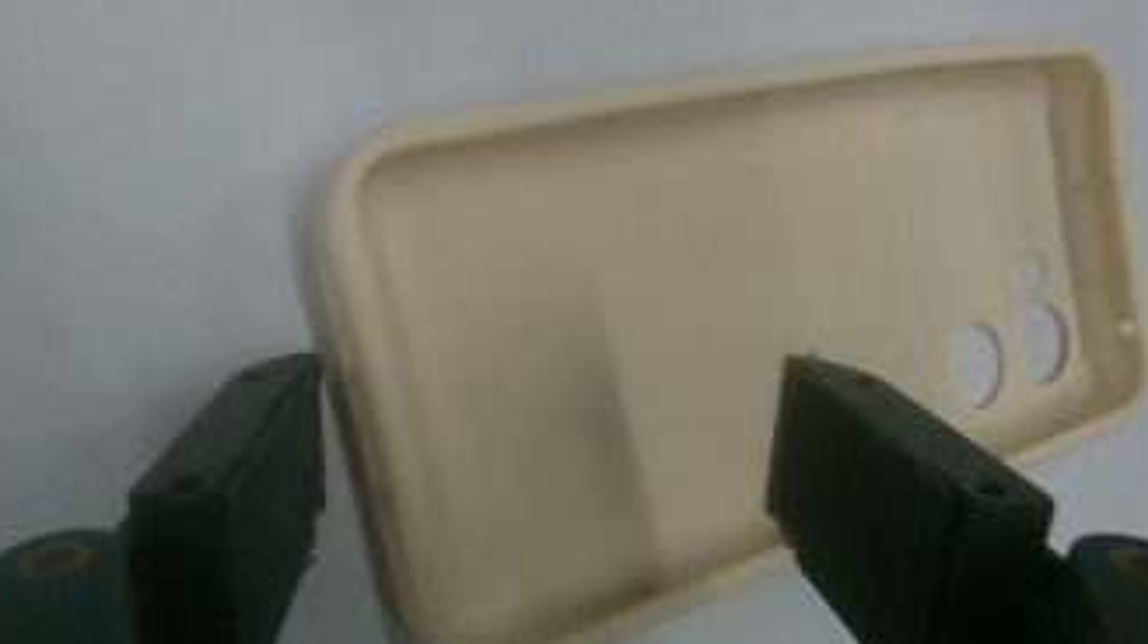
What does the phone case measure across? Tell me briefly.
The physical width of the phone case comes out to 8.9 cm.

how far away is the phone case from the camera in this shot
Tell me briefly.
The distance from the camera to the phone case is 14.0 cm.

